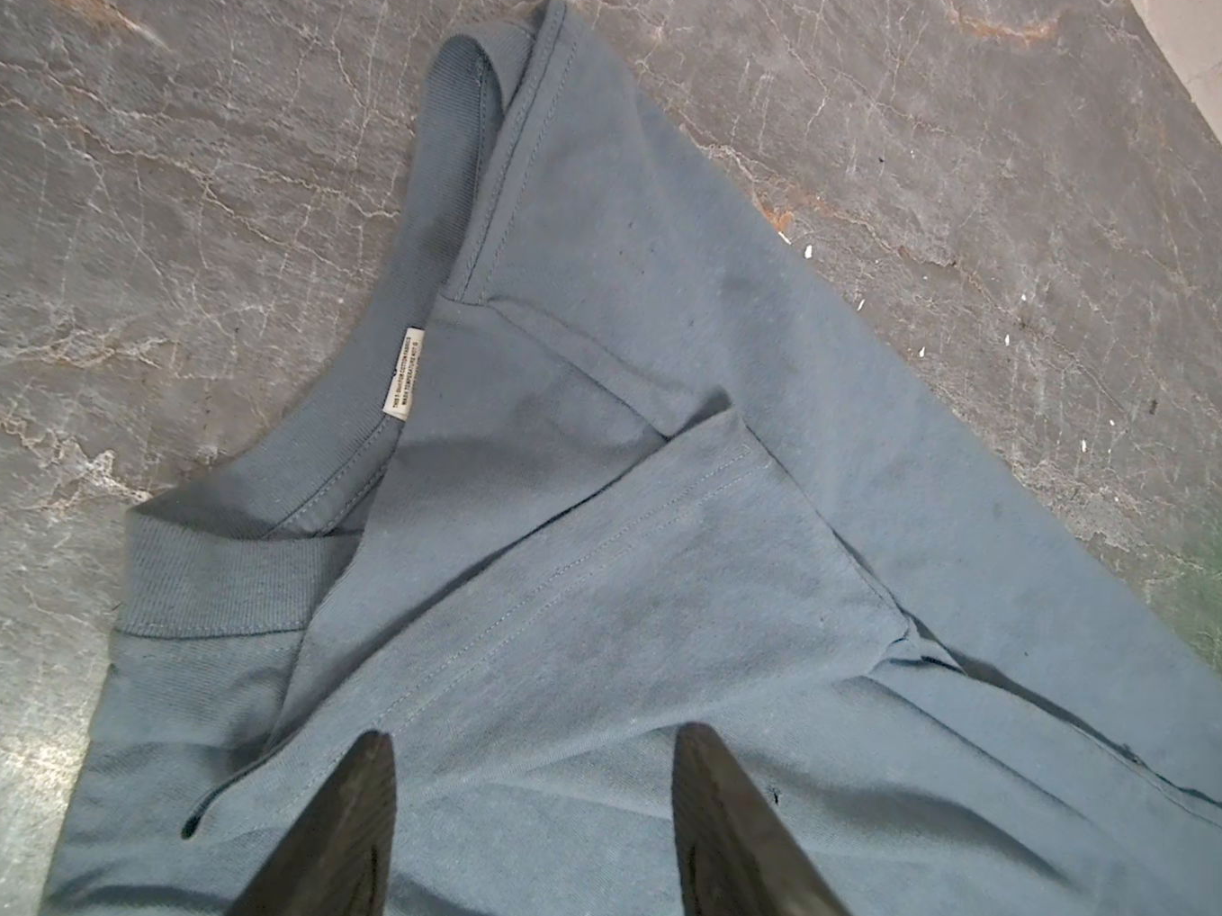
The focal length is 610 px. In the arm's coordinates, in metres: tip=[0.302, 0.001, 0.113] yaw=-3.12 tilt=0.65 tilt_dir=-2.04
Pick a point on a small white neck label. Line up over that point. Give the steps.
Small white neck label: pixel (404, 372)
Going straight down, the gripper lands at: (420, 640)
Gap right in the picture ≈ -0.006 m
Gap up in the picture ≈ 0.078 m
Picture right, in the arm's axes = (cos(yaw), sin(yaw)) = (cos(-3.12), sin(-3.12)) = (-1.000, -0.022)
Picture up, in the arm's axes = (-sin(yaw), cos(yaw)) = (0.022, -1.000)
Move = gap right × picture right + gap up × picture up = -0.006 × (-1.000, -0.022) + 0.078 × (0.022, -1.000) = (0.008, -0.078) m
Target = tip + move = (0.302, 0.001) + (0.008, -0.078) = (0.310, -0.077) m
Length of the move = √(0.008² + (-0.078)²) = 0.078 m
Lined up before the move (within 0.02 m)? 0.078 ≥ 0.02, so no
